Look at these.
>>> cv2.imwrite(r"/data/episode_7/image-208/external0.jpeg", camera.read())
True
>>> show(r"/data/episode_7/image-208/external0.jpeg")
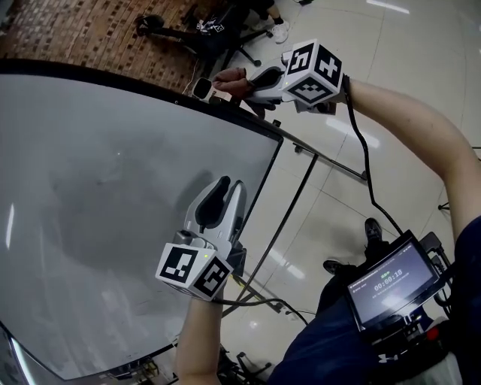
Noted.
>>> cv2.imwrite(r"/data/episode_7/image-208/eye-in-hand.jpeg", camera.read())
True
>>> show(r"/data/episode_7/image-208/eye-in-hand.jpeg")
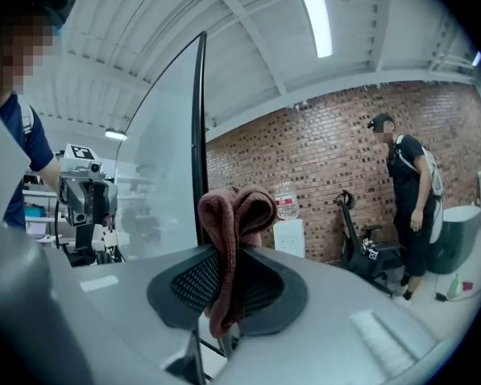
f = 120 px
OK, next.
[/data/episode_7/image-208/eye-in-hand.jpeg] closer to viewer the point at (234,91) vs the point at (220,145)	The point at (234,91).
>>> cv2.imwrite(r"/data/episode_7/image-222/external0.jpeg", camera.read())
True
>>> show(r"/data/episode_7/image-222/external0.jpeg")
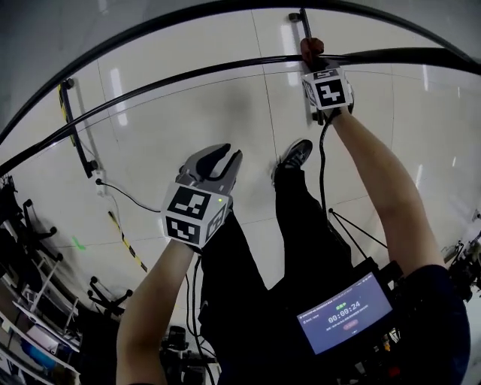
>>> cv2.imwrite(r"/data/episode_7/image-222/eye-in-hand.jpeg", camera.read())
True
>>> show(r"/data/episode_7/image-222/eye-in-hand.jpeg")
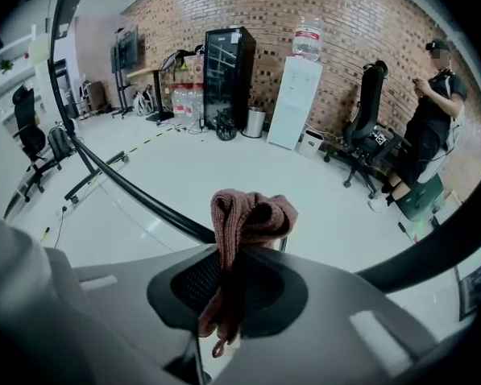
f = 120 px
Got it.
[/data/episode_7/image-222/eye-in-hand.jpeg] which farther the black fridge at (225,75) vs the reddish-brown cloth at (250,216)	The black fridge.
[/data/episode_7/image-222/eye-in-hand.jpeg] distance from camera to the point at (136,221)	0.47m.
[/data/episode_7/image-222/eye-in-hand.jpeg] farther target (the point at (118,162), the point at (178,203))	The point at (118,162).
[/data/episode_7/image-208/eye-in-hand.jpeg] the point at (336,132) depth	1.16m.
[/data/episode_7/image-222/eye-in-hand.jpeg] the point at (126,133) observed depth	1.04m.
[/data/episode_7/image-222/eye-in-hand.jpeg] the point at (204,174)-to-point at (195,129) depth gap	0.44m.
